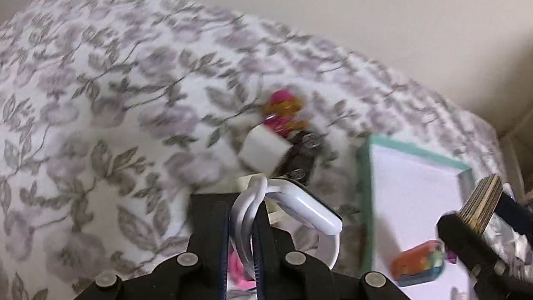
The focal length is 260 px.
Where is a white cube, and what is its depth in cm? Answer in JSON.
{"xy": [260, 151], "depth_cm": 27.0}
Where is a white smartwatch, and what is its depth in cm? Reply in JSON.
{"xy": [305, 211], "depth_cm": 11.4}
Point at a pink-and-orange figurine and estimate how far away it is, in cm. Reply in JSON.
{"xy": [282, 109], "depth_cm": 30.8}
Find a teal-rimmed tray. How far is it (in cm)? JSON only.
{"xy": [364, 190], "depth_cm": 27.9}
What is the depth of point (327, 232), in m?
0.113
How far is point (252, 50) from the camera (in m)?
0.405
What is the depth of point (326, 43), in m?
0.448
